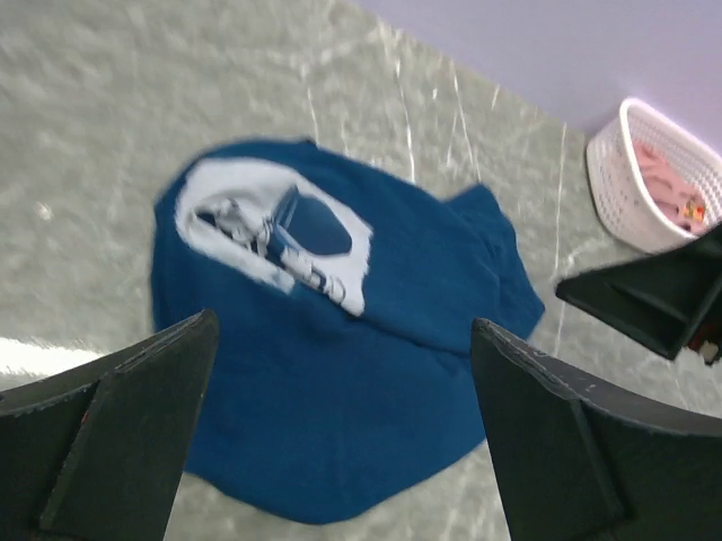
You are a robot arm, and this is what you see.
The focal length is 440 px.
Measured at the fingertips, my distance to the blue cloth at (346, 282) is 221 millimetres.
